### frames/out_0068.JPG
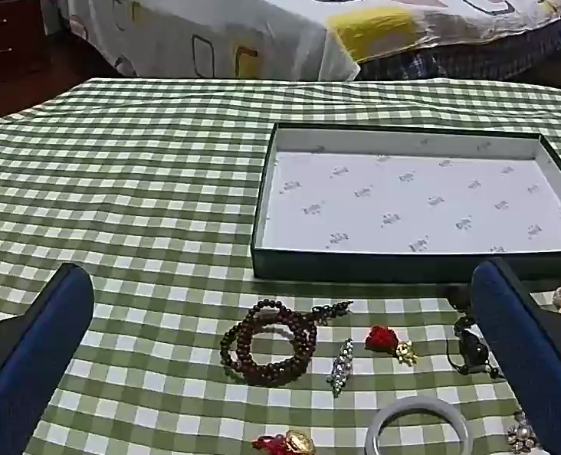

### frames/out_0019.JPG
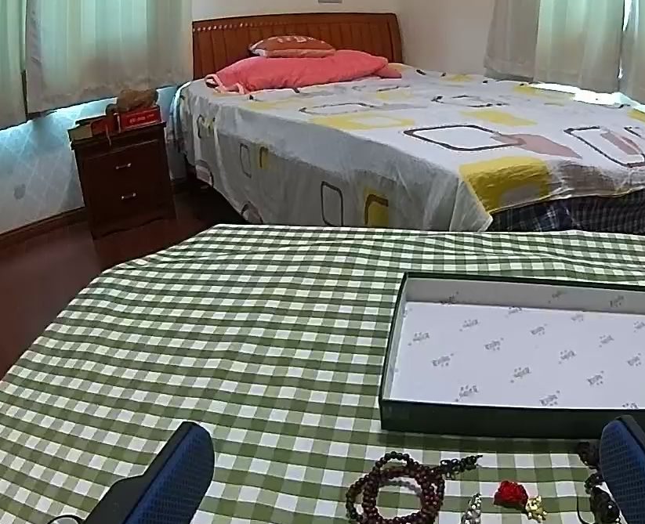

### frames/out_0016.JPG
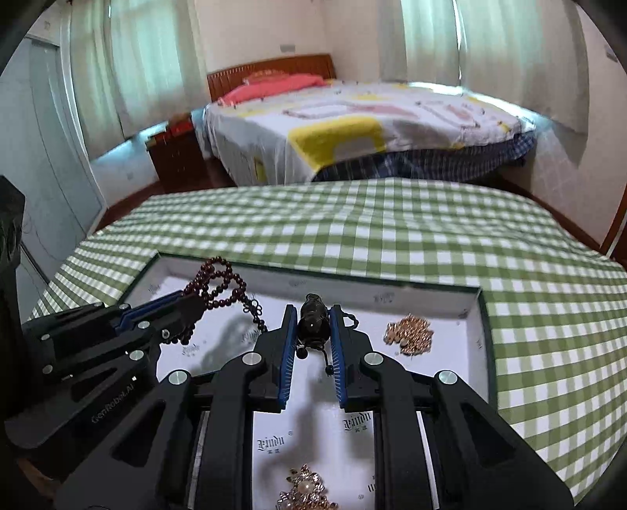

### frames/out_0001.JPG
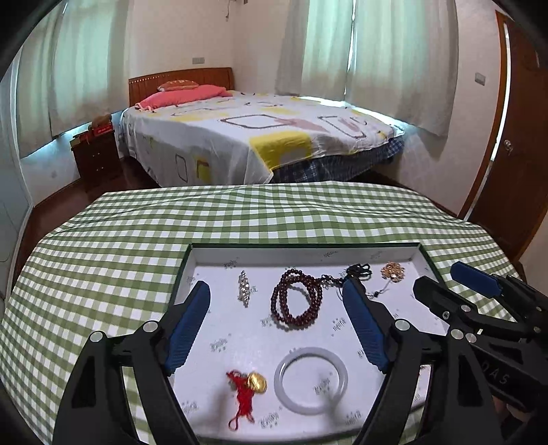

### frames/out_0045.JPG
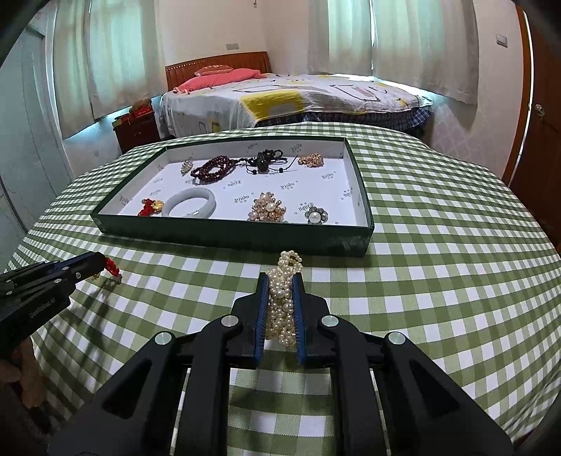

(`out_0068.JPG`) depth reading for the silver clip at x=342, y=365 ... 0.325m.
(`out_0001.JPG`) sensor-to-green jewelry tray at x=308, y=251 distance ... 0.259m.
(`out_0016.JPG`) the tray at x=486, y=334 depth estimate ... 0.127m.
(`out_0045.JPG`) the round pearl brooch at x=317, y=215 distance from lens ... 0.201m.
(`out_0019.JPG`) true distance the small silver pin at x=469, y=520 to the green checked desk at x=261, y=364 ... 0.252m.
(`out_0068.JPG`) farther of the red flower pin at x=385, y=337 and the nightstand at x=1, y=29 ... The nightstand.
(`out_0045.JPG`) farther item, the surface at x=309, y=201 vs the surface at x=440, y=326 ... The surface at x=309, y=201.
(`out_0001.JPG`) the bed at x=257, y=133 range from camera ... 0.533m.
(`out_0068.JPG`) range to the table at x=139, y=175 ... 0.504m.
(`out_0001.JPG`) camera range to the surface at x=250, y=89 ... 2.144m.
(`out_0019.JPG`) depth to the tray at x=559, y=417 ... 0.319m.
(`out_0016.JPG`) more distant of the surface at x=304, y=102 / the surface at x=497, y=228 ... The surface at x=304, y=102.
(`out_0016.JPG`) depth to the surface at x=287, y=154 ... 0.435m.
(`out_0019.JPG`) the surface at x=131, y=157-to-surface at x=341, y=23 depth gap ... 0.613m.
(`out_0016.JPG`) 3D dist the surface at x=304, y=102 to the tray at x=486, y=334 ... 0.895m.
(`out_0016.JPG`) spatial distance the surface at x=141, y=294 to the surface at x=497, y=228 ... 0.456m.
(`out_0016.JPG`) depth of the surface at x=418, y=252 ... 0.230m.
